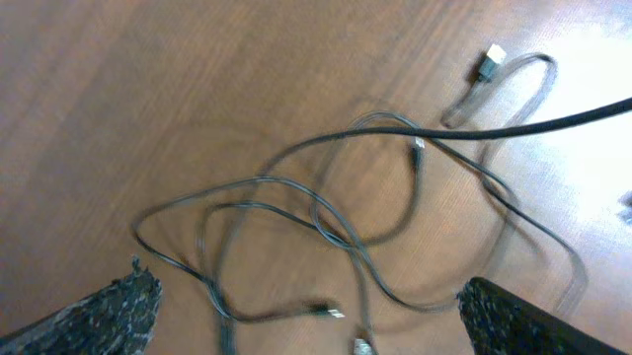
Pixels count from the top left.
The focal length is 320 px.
Q: Quick one: depth of the spot at (576, 56)? (in centimetres)
A: 27.2
Q: Which of the spot at (17, 273) and the spot at (129, 296) is at the greater distance from the camera?
A: spot at (17, 273)
Q: Depth of the spot at (314, 78) from the viewer? (in centimetres)
A: 28.4
